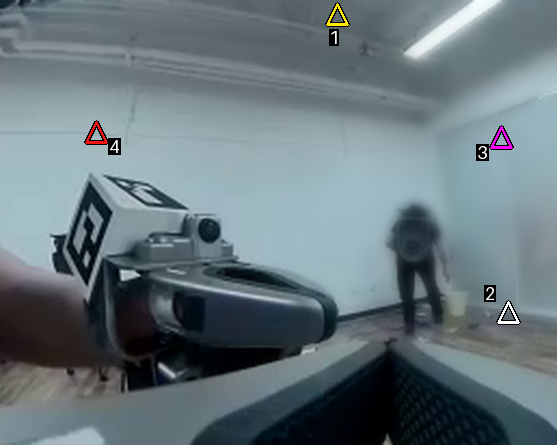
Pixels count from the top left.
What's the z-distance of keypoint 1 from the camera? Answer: Around 3.55 m
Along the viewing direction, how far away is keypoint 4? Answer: Around 3.37 m
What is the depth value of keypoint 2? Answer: Around 3.11 m
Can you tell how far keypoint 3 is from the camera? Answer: Around 3.05 m
